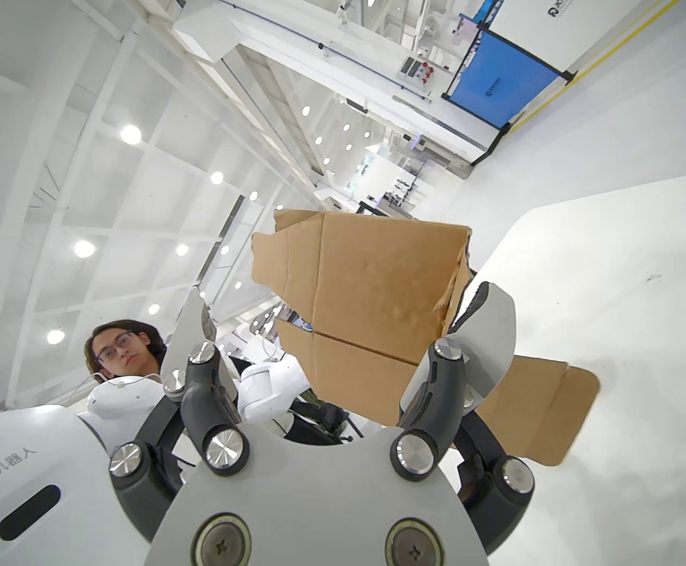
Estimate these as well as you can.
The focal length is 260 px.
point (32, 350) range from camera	2.991 m.
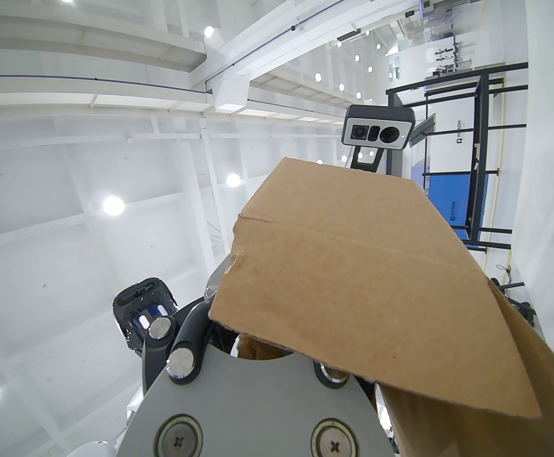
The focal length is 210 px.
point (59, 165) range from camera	2.827 m.
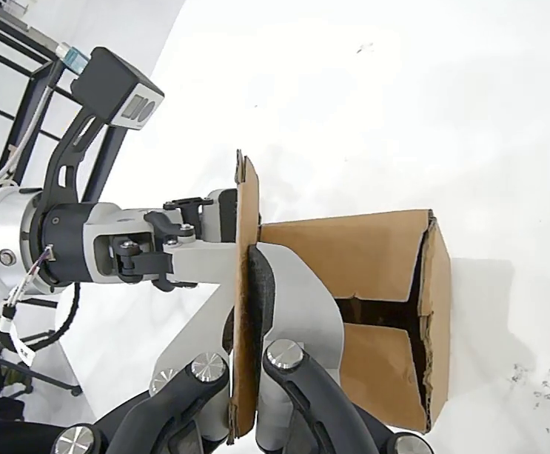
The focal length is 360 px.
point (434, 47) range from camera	0.266 m.
